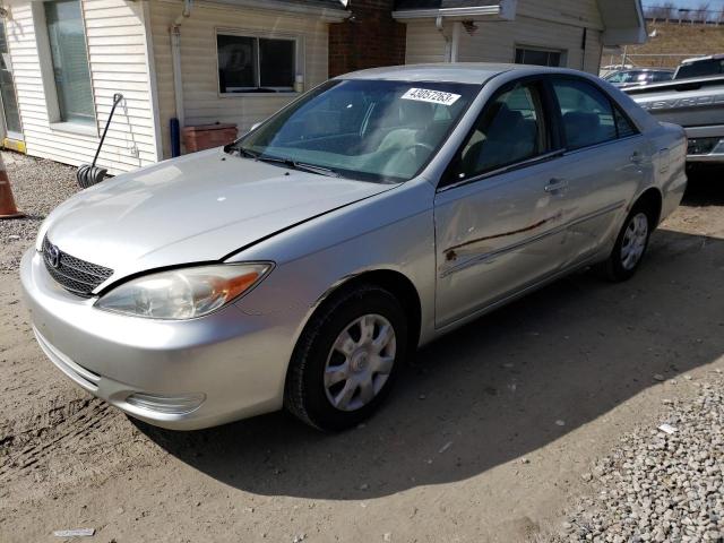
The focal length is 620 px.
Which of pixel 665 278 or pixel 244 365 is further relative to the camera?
pixel 665 278

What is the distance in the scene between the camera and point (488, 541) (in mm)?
2348

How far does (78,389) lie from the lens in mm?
3316

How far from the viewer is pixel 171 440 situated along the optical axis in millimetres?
2943

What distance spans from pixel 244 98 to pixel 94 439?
719 cm

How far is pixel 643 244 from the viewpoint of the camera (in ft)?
16.7

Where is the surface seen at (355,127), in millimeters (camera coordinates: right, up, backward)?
(-36, 843, -3605)

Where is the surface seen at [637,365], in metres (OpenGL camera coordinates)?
(1.64, -0.56, -3.67)

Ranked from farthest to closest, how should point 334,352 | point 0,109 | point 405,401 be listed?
point 0,109 → point 405,401 → point 334,352

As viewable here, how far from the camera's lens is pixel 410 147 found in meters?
3.28

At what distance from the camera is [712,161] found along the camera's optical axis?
7.53m

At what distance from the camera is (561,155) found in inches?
152

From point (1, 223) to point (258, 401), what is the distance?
534cm

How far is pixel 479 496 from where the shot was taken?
2588 mm

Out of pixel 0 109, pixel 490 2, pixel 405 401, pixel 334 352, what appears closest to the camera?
pixel 334 352

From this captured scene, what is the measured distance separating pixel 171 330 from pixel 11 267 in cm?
376

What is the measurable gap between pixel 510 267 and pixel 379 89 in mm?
1341

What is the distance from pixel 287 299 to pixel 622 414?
6.14 ft

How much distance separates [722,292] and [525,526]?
3.43m

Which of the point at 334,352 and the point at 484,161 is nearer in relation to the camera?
the point at 334,352

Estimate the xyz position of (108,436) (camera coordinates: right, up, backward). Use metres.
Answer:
(-1.22, -0.79, -2.96)

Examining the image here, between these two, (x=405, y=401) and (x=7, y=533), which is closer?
(x=7, y=533)

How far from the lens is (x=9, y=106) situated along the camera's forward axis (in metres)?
11.7
